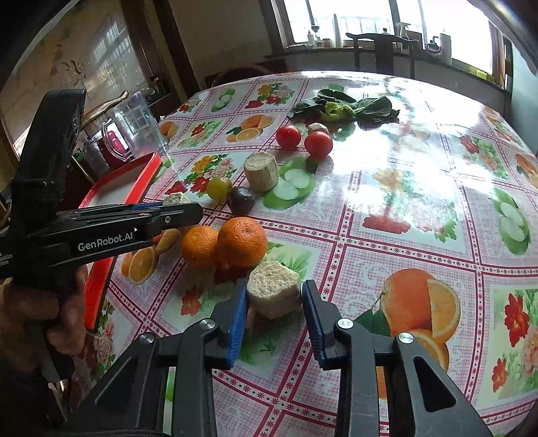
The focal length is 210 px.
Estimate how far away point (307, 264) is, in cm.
14.6
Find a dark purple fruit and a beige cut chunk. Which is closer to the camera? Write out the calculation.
Dark purple fruit: pixel (239, 199), depth ~ 17.8 cm
Beige cut chunk: pixel (273, 285), depth ~ 10.7 cm
Depths: 10.7 < 17.8
Closer to the camera: beige cut chunk
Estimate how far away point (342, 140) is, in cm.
24.0
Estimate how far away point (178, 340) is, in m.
0.069
